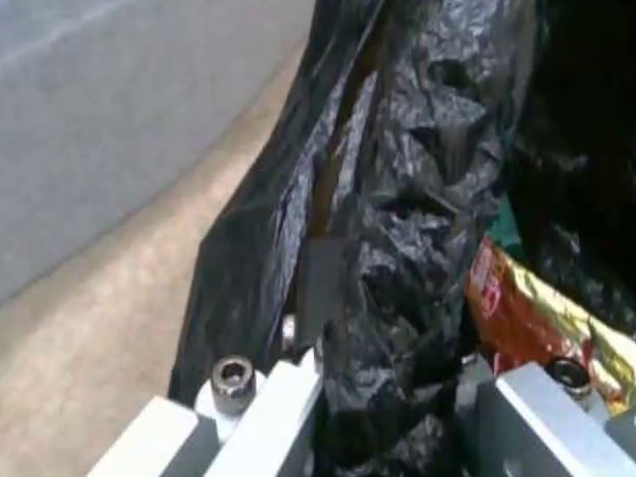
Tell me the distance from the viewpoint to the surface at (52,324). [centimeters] Around 41.9 cm.
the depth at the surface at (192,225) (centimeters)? It's about 49.2 cm away.
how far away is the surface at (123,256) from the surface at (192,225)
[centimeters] That's roughly 6.6 cm.
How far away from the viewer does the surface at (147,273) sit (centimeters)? The depth is 46.1 cm.
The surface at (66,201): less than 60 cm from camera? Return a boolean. true
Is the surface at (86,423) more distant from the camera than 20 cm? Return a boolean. true
